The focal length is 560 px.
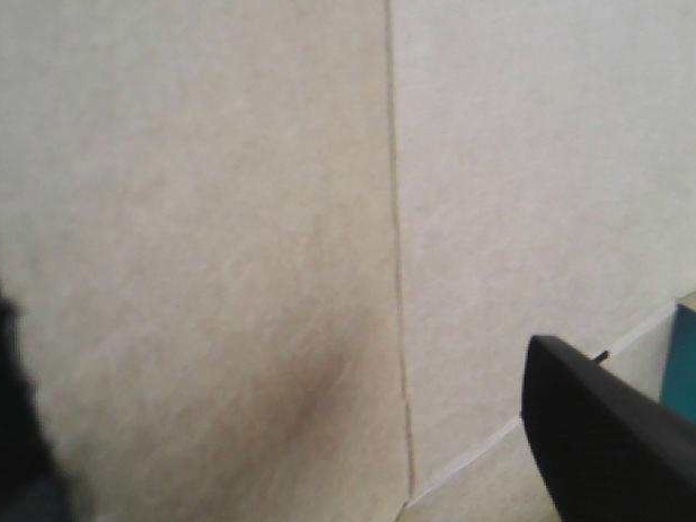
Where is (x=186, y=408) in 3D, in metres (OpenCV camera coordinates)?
(-0.037, 0.034, 0.130)

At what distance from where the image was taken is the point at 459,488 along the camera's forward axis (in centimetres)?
22.8

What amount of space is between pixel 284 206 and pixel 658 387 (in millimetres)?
300

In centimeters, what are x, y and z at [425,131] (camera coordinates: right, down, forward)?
(2.1, -3.6, 15.2)

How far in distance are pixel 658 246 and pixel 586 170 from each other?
0.304 ft

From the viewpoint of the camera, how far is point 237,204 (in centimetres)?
12.3

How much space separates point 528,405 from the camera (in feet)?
0.389

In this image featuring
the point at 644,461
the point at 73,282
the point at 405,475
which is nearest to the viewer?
the point at 644,461

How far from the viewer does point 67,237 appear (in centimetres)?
10.3

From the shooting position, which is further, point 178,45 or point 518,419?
point 518,419

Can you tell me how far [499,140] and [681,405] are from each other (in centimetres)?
25.0

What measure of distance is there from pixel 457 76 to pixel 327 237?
0.191ft

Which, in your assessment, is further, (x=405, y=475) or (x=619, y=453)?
(x=405, y=475)

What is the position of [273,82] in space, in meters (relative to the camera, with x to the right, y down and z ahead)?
(-0.016, -0.038, 0.117)

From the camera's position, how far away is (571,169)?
205 millimetres

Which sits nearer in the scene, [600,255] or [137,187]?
[137,187]

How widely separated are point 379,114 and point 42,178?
77 mm

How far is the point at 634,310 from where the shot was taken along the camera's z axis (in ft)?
0.929

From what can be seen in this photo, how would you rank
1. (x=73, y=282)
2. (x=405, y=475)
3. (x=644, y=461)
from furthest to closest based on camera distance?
(x=405, y=475) > (x=73, y=282) > (x=644, y=461)

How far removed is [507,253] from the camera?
0.197 metres

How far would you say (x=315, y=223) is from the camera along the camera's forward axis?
0.456ft

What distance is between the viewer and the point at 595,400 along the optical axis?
9.1cm

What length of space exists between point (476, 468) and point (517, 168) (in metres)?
0.124
